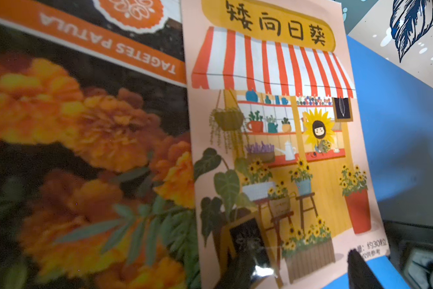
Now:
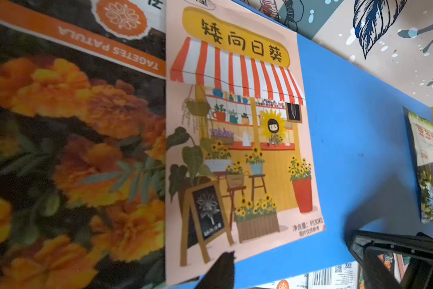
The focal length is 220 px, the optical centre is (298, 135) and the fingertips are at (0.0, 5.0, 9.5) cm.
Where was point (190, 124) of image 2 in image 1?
[221, 143]
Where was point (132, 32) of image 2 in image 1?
[143, 24]
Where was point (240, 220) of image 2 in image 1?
[289, 255]
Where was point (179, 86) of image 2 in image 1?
[204, 95]
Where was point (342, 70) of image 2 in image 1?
[385, 70]
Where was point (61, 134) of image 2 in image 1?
[36, 169]
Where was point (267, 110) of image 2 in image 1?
[311, 110]
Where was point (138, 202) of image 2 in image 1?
[140, 264]
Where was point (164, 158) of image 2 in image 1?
[187, 193]
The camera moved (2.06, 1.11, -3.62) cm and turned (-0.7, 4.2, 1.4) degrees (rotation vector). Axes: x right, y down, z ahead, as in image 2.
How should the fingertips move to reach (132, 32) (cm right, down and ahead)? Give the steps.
Same point in image 1: (143, 24)
Lens distortion: small
Without the rotation = (143, 24) rotated by (0.7, -4.2, -1.4) degrees = (113, 18)
Disparity in x = 113 - 132 = -19 px
Pixels from centre = 113 - 298 = -185 px
Depth = (focal length * move right - pixels from centre * move ahead) / disparity = (220 * 2.06 - (-185) * (-3.62)) / (-19) = (453.2 - 669.7) / (-19) = -216.5 / (-19) = 11.4 cm
Right of the camera ~ -8.7 cm
Down from the camera ~ -5.0 cm
From the fingertips = (right, down, depth) - fingertips = (-8.7, -5.0, 11.4) - (0.0, 5.0, 9.5) = (-8.7, -10.0, 1.9) cm
Between the fingers? no
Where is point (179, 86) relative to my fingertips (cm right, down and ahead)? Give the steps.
Same point in image 1: (204, 95)
Lens distortion: small
Without the rotation = (204, 95) rotated by (0.7, -4.2, -1.4) degrees = (183, 93)
Disparity in y = 93 - 86 = 7 px, too small to triangulate
Depth ~ 13.3 cm
Right of the camera ~ -7.2 cm
Down from the camera ~ -2.8 cm
From the fingertips = (right, down, depth) - fingertips = (-7.2, -2.8, 13.3) - (0.0, 5.0, 9.5) = (-7.2, -7.8, 3.8) cm
Between the fingers? no
